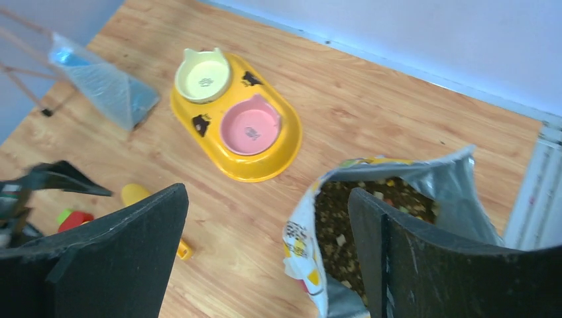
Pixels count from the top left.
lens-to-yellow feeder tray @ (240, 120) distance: 24.8 inches
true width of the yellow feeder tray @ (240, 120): 8.1 inches
